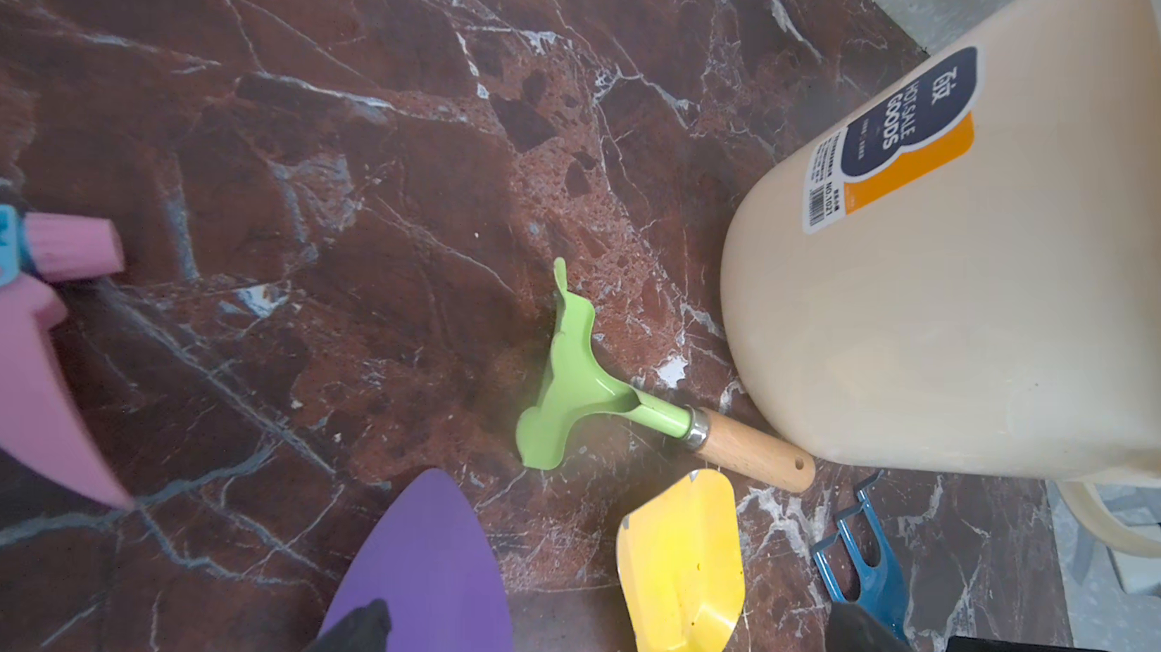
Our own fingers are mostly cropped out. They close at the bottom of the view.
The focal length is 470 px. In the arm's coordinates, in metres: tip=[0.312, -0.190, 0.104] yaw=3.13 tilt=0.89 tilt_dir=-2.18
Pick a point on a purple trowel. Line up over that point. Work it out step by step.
Purple trowel: pixel (425, 565)
Going straight down, the gripper lands at: (465, 568)
Offset right in the picture ≈ -0.014 m
Offset up in the picture ≈ 0.003 m
Picture right, in the arm's axes = (cos(yaw), sin(yaw)) = (cos(3.13), sin(3.13)) = (-1.000, 0.012)
Picture up, in the arm's axes = (-sin(yaw), cos(yaw)) = (-0.012, -1.000)
Move = offset right * picture right + offset up * picture up = -0.014 * (-1.000, 0.012) + 0.003 * (-0.012, -1.000) = (0.014, -0.003) m
Goal = tip + move = (0.312, -0.190) + (0.014, -0.003) = (0.326, -0.193) m
Distance to move = sqrt(0.014^2 + (-0.003)^2) = 0.014 m
Lined up to begin with (within 0.02 m)? 0.014 < 0.02, so yes
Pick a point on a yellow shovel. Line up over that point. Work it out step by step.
Yellow shovel: pixel (679, 553)
Going straight down, the gripper lands at: (465, 568)
Offset right in the picture ≈ 0.098 m
Offset up in the picture ≈ -0.003 m
Picture right, in the arm's axes = (cos(yaw), sin(yaw)) = (cos(3.13), sin(3.13)) = (-1.000, 0.012)
Picture up, in the arm's axes = (-sin(yaw), cos(yaw)) = (-0.012, -1.000)
Move = offset right * picture right + offset up * picture up = 0.098 * (-1.000, 0.012) + (-0.003) * (-0.012, -1.000) = (-0.098, 0.004) m
Goal = tip + move = (0.312, -0.190) + (-0.098, 0.004) = (0.214, -0.186) m
Distance to move = sqrt((-0.098)^2 + 0.004^2) = 0.098 m
Lined up to begin with (within 0.02 m)? 0.098 >= 0.02, so no
